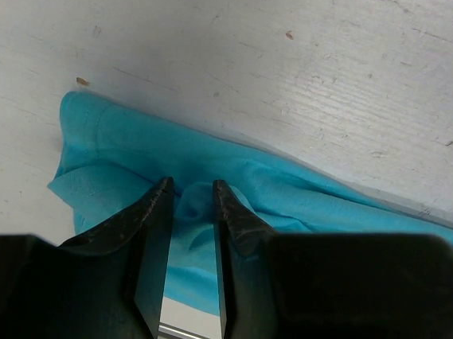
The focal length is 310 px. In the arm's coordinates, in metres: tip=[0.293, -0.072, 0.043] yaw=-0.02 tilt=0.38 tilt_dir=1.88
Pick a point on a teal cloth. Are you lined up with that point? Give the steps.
Teal cloth: at (119, 150)
Where the gripper would land: (197, 168)
Gap right in the picture ≈ -0.041 m
Gap up in the picture ≈ 0.008 m
Picture right, in the arm's axes = (cos(yaw), sin(yaw)) = (cos(-0.02), sin(-0.02)) = (1.000, -0.020)
Picture up, in the arm's axes = (-sin(yaw), cos(yaw)) = (0.020, 1.000)
Move = gap right × picture right + gap up × picture up = -0.041 × (1.000, -0.020) + 0.008 × (0.020, 1.000) = (-0.041, 0.009) m
Target = tip + move = (0.293, -0.072) + (-0.041, 0.009) = (0.252, -0.063) m
Length of the move = √((-0.041)² + 0.009²) = 0.042 m
Lined up (within 0.02 m)? 0.042 ≥ 0.02, so no
